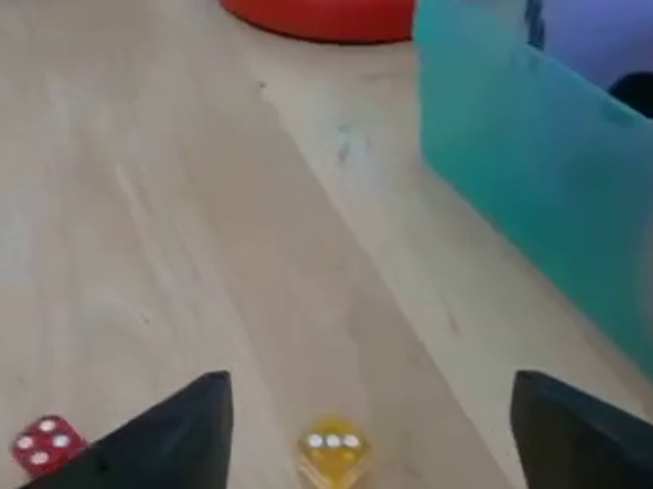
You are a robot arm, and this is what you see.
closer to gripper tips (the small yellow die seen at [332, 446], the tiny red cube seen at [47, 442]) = The small yellow die.
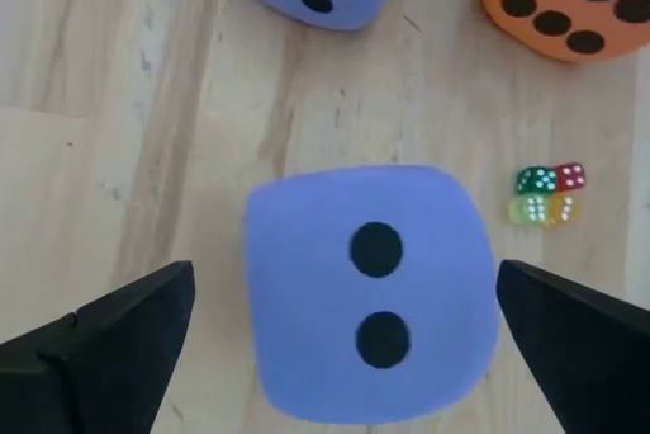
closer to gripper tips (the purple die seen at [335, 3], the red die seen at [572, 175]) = The purple die.
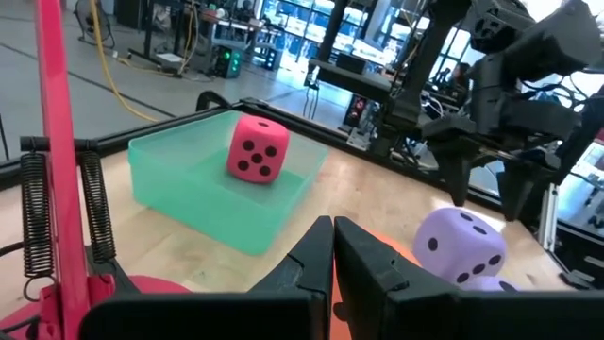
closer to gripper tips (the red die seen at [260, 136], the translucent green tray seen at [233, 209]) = The translucent green tray.
